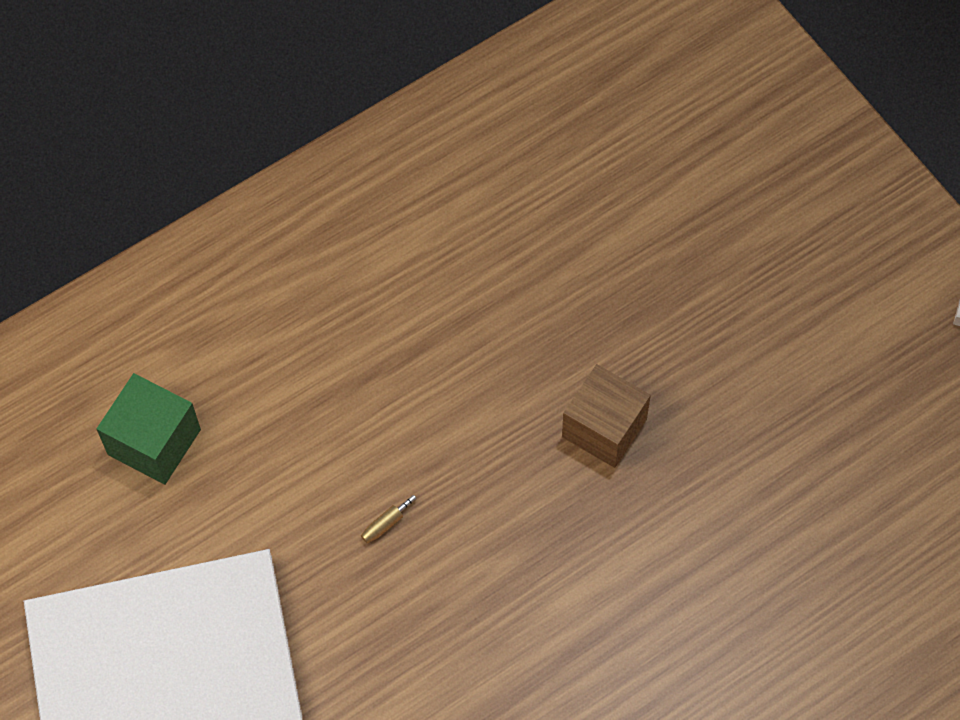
the block located at <605, 415> depth ... 1.30 metres
the cube located at <149, 428> depth value ... 1.30 metres
the plug located at <385, 521> depth ... 1.31 metres
